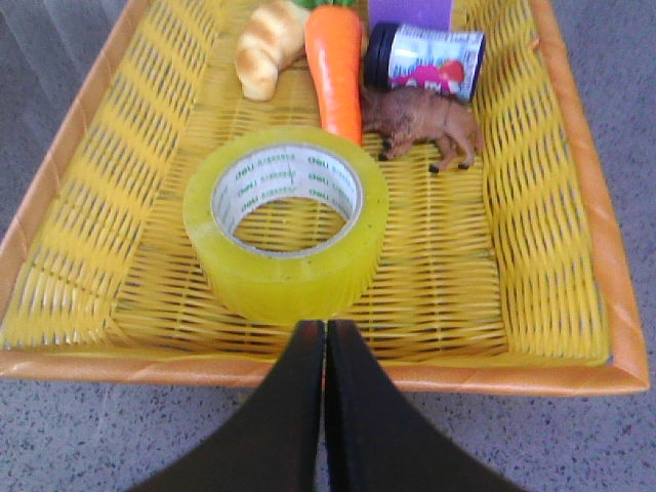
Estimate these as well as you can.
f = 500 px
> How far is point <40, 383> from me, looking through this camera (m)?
0.277
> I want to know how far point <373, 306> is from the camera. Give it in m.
0.274
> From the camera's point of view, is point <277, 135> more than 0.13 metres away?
yep
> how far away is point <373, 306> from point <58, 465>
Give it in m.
0.177
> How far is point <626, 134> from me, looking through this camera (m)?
0.364
